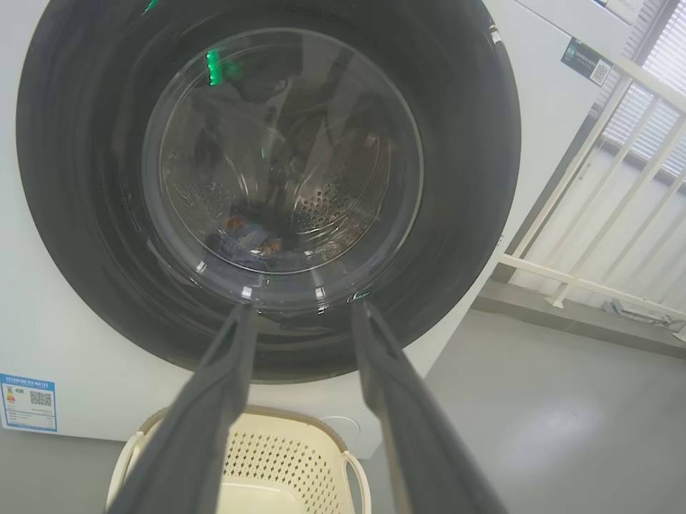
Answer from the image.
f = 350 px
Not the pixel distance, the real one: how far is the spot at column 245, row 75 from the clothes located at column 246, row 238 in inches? 6.9 in
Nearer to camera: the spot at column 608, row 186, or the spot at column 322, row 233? the spot at column 322, row 233
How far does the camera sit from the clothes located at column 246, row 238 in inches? 16.5 in
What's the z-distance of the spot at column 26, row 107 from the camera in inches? 10.5 in
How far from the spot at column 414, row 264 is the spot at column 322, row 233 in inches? 4.6 in
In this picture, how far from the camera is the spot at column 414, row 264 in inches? 16.8 in
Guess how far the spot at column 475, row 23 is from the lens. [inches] 12.1 in
